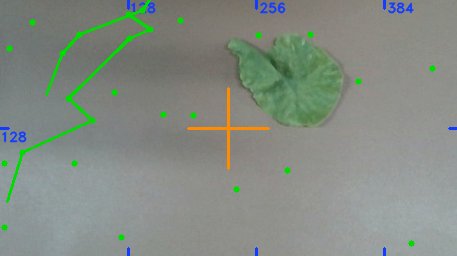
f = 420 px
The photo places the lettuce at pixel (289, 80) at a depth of 0.508 m.
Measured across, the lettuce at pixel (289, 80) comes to 0.121 m.
